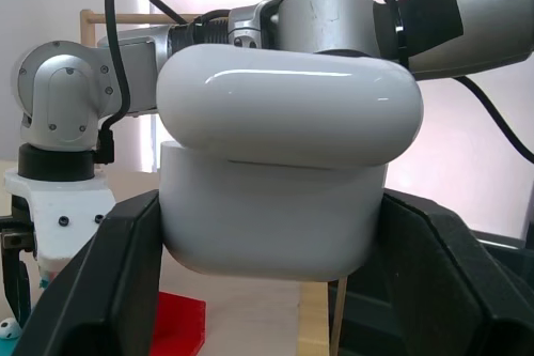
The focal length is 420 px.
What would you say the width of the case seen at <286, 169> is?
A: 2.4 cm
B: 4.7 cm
B
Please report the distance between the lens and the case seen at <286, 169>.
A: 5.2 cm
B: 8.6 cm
B
